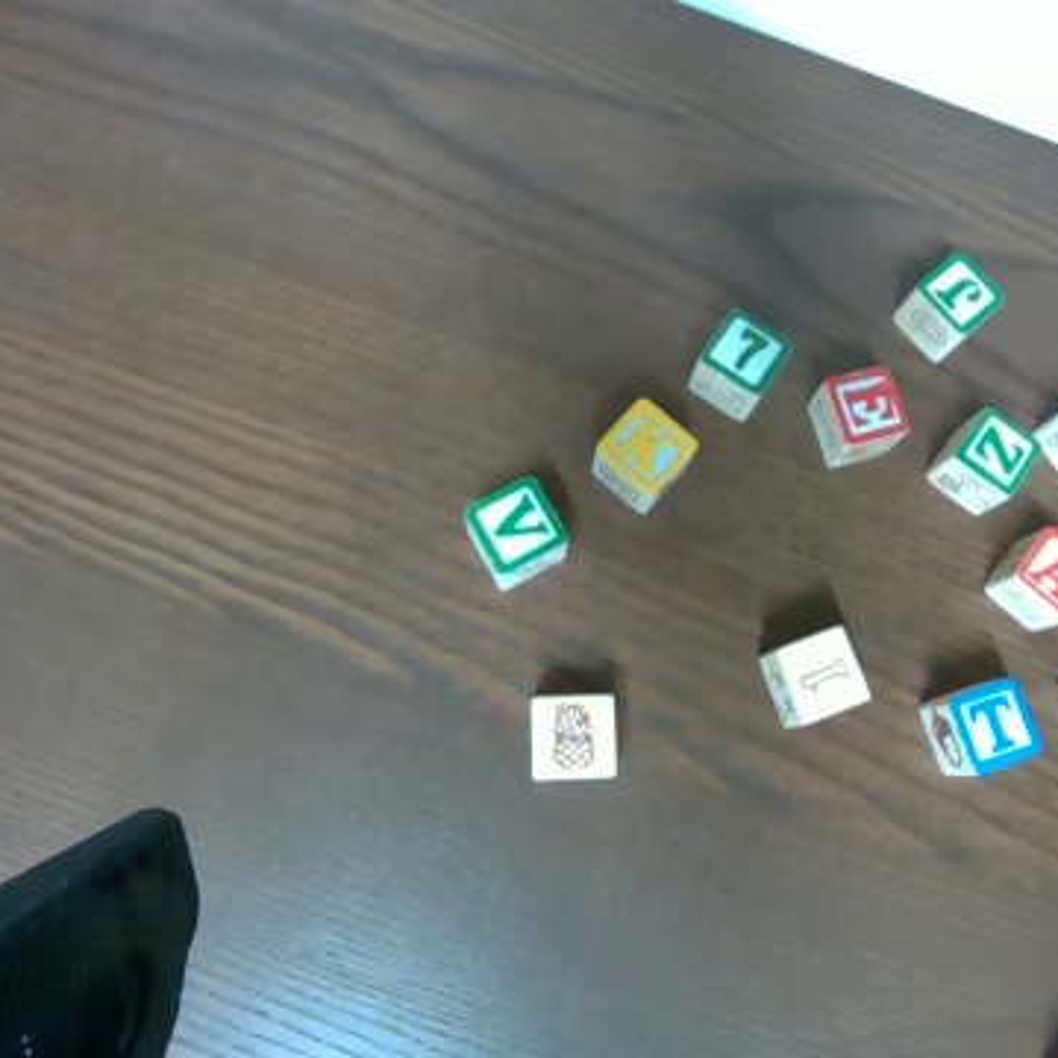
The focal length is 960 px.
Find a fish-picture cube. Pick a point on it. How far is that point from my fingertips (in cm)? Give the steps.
Where the fingertips would meet: pixel (628, 868), depth ≈ 9.5 cm
Fish-picture cube: pixel (745, 354), depth ≈ 39.4 cm
Forward = object depth - fingertip depth = 39.4 - 9.5 = 29.9 cm
Right of the fingertips ≈ 4.5 cm
Down from the fingertips ≈ -10.6 cm
Distance = √(forward² + right² + down²) = √(29.9² + 4.5² + (-10.6)²) = 32.0 cm
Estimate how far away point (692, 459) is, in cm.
41.2
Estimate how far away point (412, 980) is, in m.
0.350
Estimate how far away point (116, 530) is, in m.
0.378
